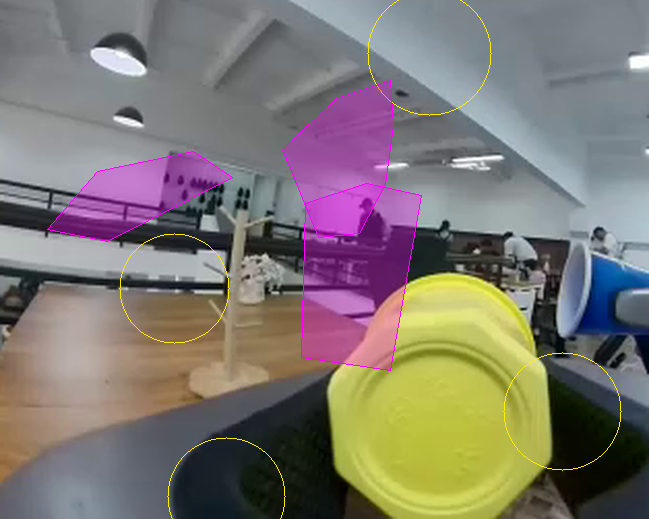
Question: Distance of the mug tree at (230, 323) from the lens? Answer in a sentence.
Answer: The camera sees the mug tree at (230, 323) at a depth of 0.63 meters.

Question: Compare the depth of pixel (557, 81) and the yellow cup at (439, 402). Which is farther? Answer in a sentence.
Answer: Between the yellow cup at (439, 402) and pixel (557, 81), the one that lies farther from the camera is pixel (557, 81).

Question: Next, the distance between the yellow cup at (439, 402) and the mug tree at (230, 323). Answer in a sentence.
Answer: The estimated distance from the mug tree at (230, 323) to the yellow cup at (439, 402) is 0.60 meters.

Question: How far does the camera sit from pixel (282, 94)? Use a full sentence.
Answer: The distance between the camera and pixel (282, 94) comes out to 6.18 meters.

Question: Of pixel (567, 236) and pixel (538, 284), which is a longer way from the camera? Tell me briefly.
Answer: For pixel (567, 236) versus pixel (538, 284), the deeper object is pixel (567, 236).

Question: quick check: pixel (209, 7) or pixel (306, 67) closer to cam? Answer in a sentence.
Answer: Of pixel (209, 7) and pixel (306, 67), nearest the camera position is pixel (209, 7).

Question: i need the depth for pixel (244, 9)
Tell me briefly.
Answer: The camera sees pixel (244, 9) at a depth of 3.70 meters.

